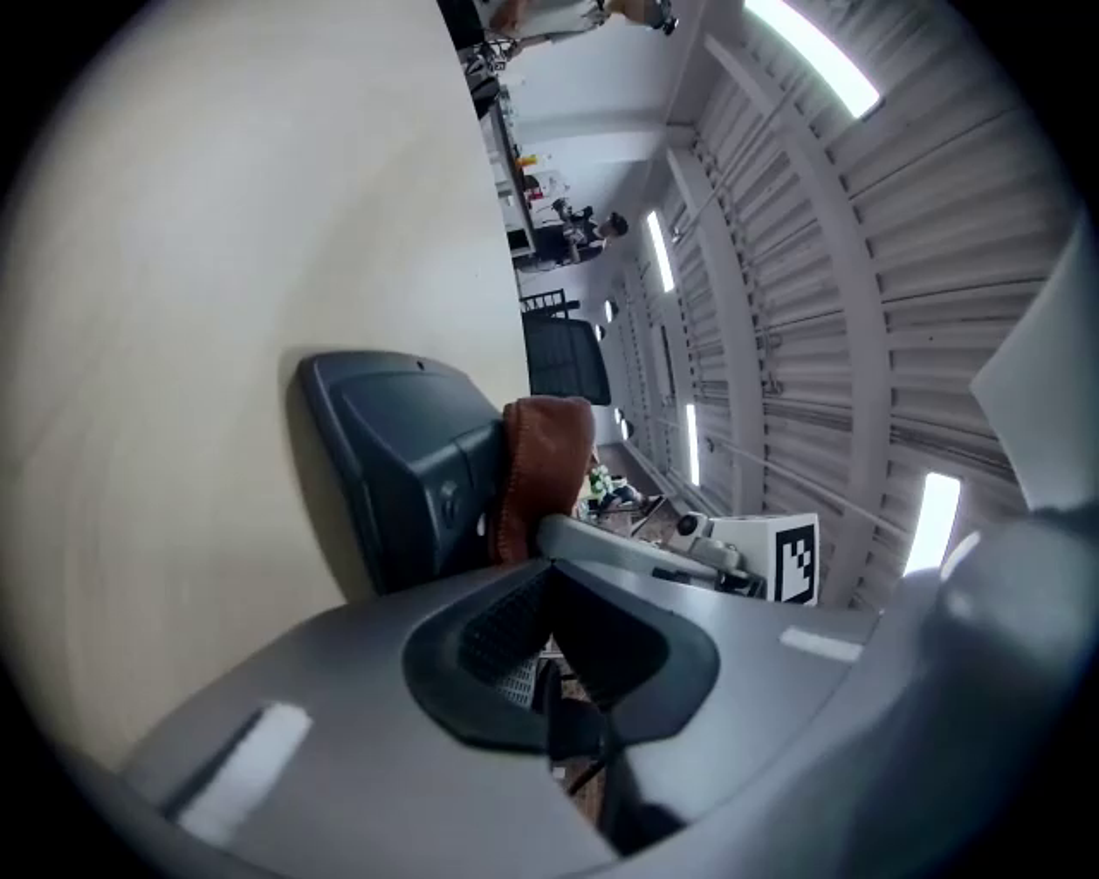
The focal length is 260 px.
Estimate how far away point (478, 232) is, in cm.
28.9
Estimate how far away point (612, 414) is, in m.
4.535
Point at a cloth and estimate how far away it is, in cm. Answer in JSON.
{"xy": [545, 467], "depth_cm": 13.4}
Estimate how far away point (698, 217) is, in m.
2.201
